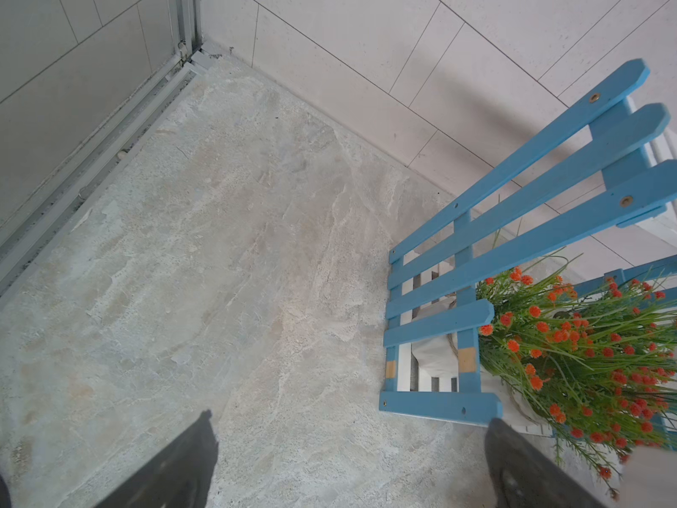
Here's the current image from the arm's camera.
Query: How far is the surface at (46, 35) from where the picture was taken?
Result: ~27.9 cm
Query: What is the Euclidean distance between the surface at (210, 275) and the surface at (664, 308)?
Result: ~49.9 cm
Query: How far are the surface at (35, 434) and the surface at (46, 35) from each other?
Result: ~32.2 cm
